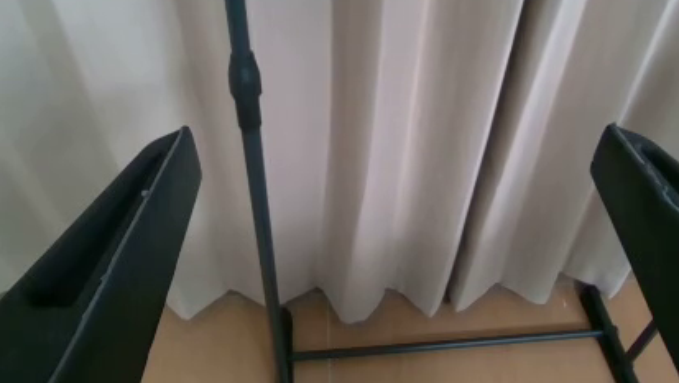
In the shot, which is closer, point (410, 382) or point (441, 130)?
point (441, 130)

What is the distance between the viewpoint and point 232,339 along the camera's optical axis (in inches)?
49.09

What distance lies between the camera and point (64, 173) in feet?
3.146

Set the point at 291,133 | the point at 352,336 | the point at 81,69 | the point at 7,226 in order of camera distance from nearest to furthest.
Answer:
the point at 81,69
the point at 291,133
the point at 7,226
the point at 352,336

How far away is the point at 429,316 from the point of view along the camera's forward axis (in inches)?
50.15

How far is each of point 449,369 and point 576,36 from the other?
0.745 m

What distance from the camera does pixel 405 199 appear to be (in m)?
1.071

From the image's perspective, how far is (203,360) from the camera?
1212 mm

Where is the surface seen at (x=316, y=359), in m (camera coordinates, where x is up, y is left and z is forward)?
(-0.367, 0.049, 1.214)

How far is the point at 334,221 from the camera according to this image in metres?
1.056

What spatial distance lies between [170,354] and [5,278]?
395 millimetres

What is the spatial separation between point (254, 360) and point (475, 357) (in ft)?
1.608

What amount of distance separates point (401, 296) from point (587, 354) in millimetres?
437

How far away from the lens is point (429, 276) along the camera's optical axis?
3.828 feet

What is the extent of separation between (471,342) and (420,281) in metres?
0.188

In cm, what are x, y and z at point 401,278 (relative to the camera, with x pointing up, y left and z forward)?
(-19.5, -14.4, 124.0)

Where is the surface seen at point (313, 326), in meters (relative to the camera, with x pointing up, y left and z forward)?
(-0.307, 0.058, 1.267)

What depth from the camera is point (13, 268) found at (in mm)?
1187

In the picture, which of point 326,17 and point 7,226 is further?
point 7,226

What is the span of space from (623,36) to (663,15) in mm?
61

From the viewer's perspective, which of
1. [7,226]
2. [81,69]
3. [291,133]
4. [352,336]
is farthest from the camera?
[352,336]

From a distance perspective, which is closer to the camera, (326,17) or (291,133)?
(326,17)

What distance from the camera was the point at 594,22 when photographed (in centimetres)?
77.9
